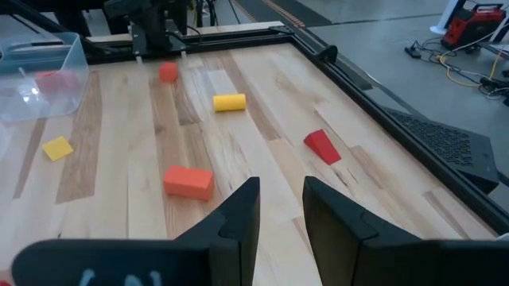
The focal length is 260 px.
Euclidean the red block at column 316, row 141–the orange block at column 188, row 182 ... 0.21 m
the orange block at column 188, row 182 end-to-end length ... 0.07 m
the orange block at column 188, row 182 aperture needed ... 0.04 m
